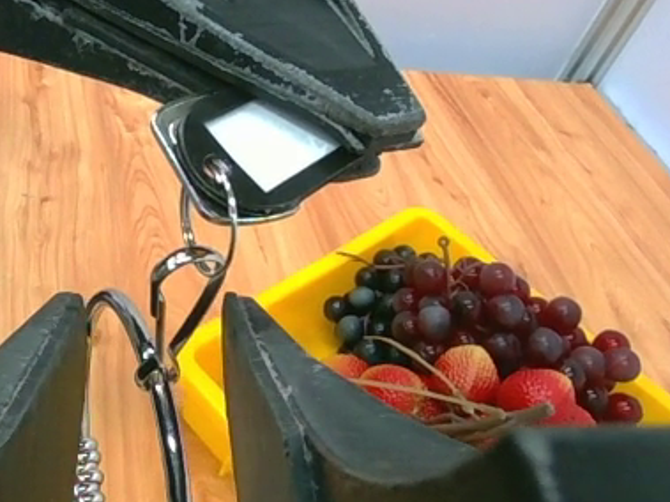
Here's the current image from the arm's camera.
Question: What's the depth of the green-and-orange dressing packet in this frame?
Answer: This photo doesn't show any green-and-orange dressing packet.

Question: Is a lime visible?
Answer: No.

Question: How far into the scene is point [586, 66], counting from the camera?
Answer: It's about 95.4 cm away.

